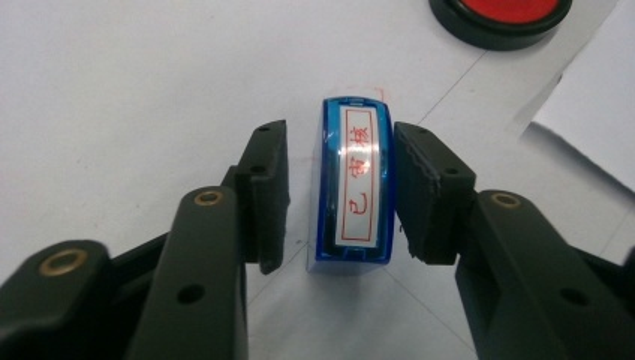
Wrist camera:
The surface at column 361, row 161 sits 9.0cm from the camera.
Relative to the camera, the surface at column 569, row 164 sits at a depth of 14.3cm.
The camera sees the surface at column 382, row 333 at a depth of 12.1cm.
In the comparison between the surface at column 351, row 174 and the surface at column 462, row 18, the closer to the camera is the surface at column 351, row 174.
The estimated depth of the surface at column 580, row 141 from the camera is 14.2cm.
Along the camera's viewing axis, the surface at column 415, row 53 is 16.2cm out.
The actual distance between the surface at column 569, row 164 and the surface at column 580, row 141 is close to 1.1cm.
